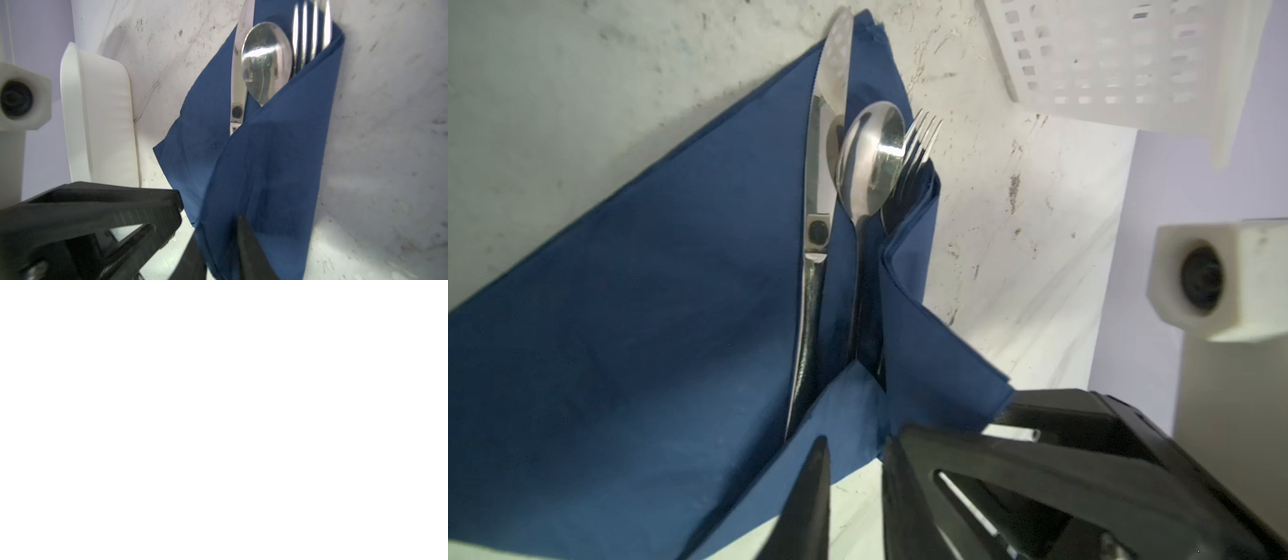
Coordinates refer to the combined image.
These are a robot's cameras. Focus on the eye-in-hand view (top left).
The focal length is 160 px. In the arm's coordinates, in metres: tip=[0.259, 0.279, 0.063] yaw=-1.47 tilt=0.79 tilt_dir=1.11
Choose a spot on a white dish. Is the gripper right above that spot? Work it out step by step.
White dish: pixel (97, 116)
Going straight down, the gripper lands at: (255, 197)
Gap right in the image ≈ -0.209 m
Gap up in the image ≈ 0.065 m
Image right, in the arm's axes = (cos(yaw), sin(yaw)) = (cos(-1.47), sin(-1.47)) = (0.101, -0.995)
Image up, in the arm's axes = (-sin(yaw), cos(yaw)) = (0.995, 0.101)
Move = gap right · image right + gap up · image up = -0.209 · (0.101, -0.995) + 0.065 · (0.995, 0.101) = (0.044, 0.215) m
Target = tip + move = (0.259, 0.279) + (0.044, 0.215) = (0.303, 0.494) m
Length of the move = √(0.044² + 0.215²) = 0.219 m
Lined up (within 0.02 m)? 0.219 ≥ 0.02, so no
